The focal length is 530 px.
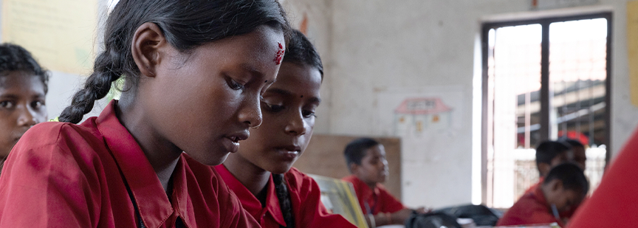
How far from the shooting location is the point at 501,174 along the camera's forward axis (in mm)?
4501

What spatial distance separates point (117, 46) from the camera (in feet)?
2.41

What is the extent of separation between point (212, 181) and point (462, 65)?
395 centimetres

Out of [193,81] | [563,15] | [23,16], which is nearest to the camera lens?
[193,81]

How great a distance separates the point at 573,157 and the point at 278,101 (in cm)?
296

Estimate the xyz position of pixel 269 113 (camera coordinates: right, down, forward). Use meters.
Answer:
(-0.10, 0.00, 1.07)

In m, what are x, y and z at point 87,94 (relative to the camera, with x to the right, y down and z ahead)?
(-0.33, -0.03, 0.75)

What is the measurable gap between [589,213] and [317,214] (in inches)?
38.8

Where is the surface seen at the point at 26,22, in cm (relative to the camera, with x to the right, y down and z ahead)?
(-108, -34, 199)

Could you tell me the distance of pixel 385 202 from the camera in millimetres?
3470

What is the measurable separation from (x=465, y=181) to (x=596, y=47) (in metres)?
1.52

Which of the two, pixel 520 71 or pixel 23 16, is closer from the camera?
pixel 23 16

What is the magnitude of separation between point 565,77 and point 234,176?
392 centimetres

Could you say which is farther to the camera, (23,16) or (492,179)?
(492,179)

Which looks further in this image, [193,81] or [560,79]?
[560,79]

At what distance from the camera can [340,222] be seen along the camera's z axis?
1167 millimetres

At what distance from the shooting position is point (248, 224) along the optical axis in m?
0.87

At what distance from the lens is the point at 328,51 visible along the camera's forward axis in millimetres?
4968

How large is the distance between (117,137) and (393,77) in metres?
4.25

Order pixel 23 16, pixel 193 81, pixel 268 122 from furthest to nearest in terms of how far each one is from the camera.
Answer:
1. pixel 23 16
2. pixel 268 122
3. pixel 193 81

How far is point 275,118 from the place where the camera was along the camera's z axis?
1.07 m

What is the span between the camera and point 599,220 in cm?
21

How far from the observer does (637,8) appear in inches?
158
